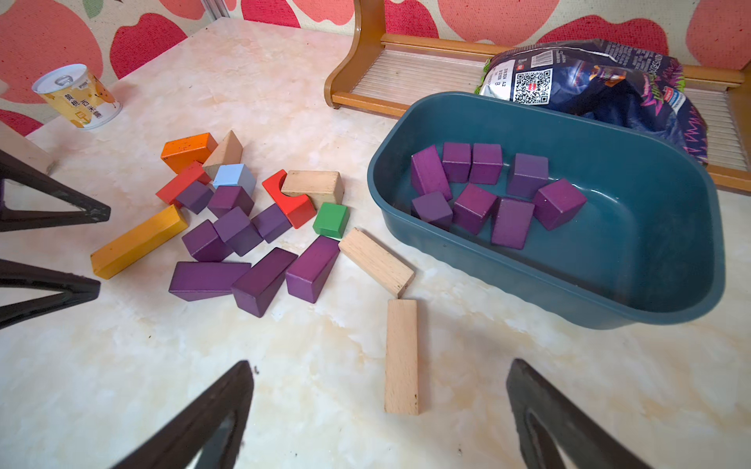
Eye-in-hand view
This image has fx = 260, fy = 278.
### Compared to the yellow bar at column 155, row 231, does the green block at column 332, row 217 lie to the left or the right in this wrist-camera image?
A) left B) right
B)

### Is the yellow bar narrow enough to go between the gripper's fingers at their full opening of 10 millimeters?
A) No B) Yes
A)

### I'm curious, is the green block at column 332, row 217 narrower than 18 millimeters?
A) Yes B) No
B)

### To bring the yellow bar to the teal storage bin at column 632, row 264, is the motion to the right or to the left in the image?
A) left B) right
B)

### If the teal storage bin at column 632, row 264 stays put, which way does the purple brick at column 309, row 271 go to reach it, right or left?
A) left B) right
B)

### Assess: is the purple brick at column 309, row 271 narrow enough for a finger spread of 21 millimeters?
A) Yes B) No
B)

